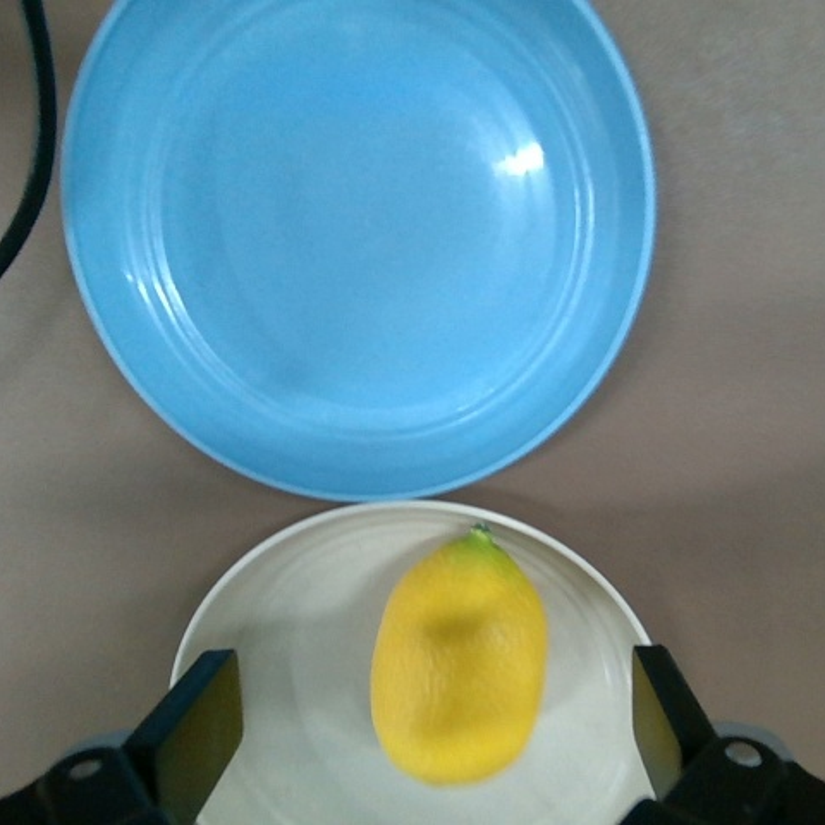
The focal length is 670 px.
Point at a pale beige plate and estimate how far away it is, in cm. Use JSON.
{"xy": [282, 628], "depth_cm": 27.2}
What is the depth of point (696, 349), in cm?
25.3
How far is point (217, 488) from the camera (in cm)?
27.0
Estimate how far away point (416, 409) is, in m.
0.25
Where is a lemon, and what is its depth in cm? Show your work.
Position in the image: (458, 664)
Opposite edges: (443, 784), (476, 526)
Apparent size = √((476 - 443)² + (784 - 526)²) = 260 px
Actual size ≈ 8.5 cm
Distance from the camera = focal length × actual size / apparent size = 670 × 8.5 / 260 = 21.9 cm
